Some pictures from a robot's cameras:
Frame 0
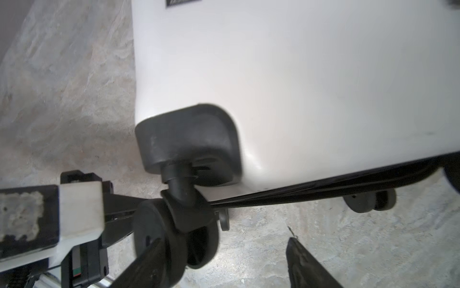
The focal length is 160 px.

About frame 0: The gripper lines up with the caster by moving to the right.
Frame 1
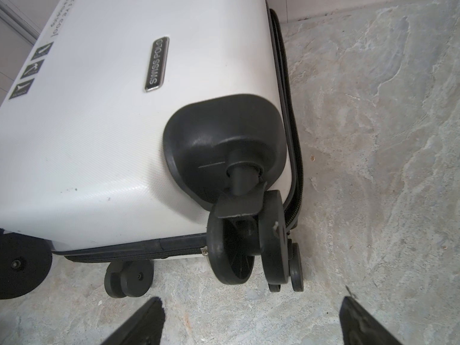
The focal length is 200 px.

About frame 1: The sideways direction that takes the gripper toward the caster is left.
